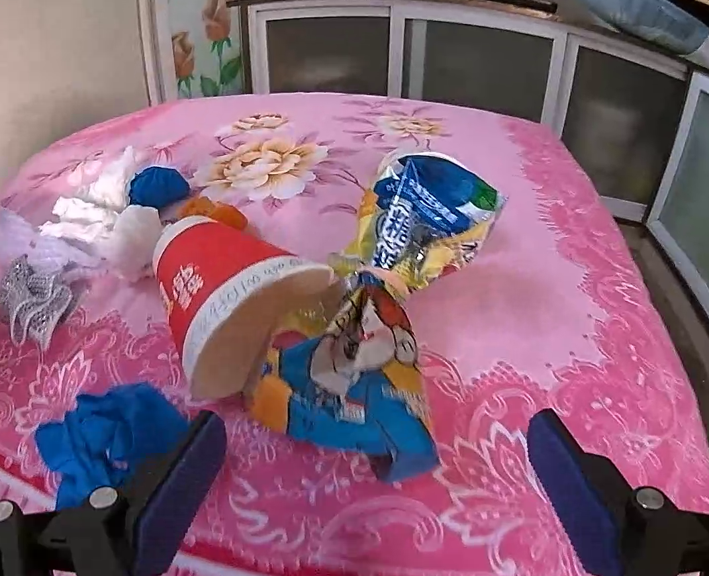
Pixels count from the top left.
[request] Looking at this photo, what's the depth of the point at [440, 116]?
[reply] Roughly 540mm
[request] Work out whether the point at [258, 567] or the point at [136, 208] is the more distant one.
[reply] The point at [136, 208]
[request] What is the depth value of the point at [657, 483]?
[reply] Roughly 142mm
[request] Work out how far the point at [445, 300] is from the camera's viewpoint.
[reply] Roughly 247mm
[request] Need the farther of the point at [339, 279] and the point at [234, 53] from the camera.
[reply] The point at [234, 53]
